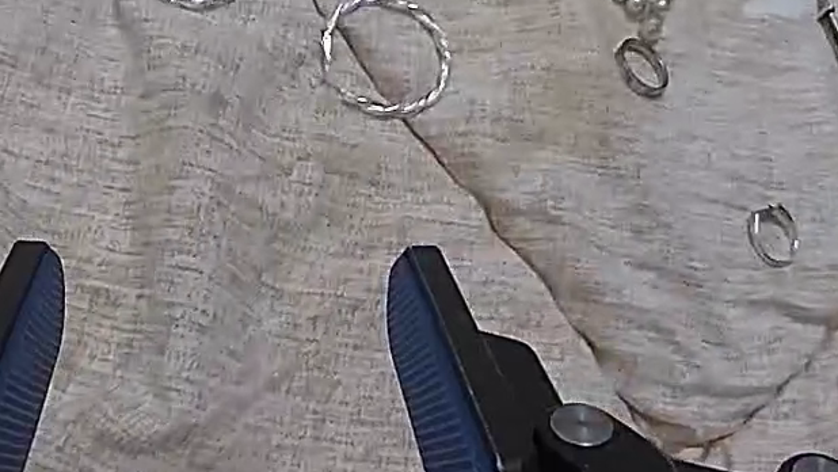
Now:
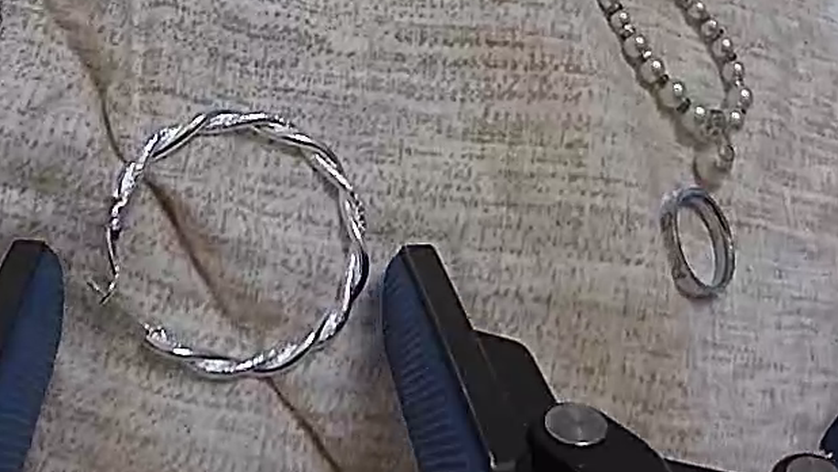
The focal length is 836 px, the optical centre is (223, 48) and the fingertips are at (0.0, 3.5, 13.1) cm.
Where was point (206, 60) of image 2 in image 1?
out of view
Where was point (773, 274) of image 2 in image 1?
[698, 91]
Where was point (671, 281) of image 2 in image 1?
[623, 84]
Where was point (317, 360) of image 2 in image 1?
[429, 111]
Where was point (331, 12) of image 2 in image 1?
out of view
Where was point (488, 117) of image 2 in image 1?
out of view
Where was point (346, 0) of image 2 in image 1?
out of view
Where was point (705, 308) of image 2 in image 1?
[648, 101]
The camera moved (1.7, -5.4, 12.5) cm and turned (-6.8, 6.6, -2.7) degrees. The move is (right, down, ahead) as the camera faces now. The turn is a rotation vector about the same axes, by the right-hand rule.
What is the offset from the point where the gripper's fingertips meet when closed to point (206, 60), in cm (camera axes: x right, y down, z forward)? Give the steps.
In image 1: out of view, so can't triangulate
Depth ≈ 12.7 cm
Right of the camera = (x − centre x) × depth ÷ focal length = (206 − 223) × 12.7 ÷ 836 = -0.3 cm
Down from the camera = (y − centre y) × depth ÷ focal length = (60 − 48) × 12.7 ÷ 836 = 0.2 cm
From the fingertips = (right, down, depth) − fingertips = (-0.3, 0.2, 12.7) − (0.0, 3.5, 13.1) = (-0.3, -3.3, -0.4) cm
If I closed now, would that point be between the fingertips? no
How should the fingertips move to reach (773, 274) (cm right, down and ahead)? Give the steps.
In image 1: (698, 91)
Lens distortion: too large to triangulate
Depth ≈ 13.3 cm
Right of the camera ≈ 10.7 cm
Down from the camera ≈ 4.4 cm
From the fingertips = (right, down, depth) − fingertips = (10.7, 4.4, 13.3) − (0.0, 3.5, 13.1) = (10.7, 0.9, 0.2) cm
If I closed now, would that point be between the fingertips? no
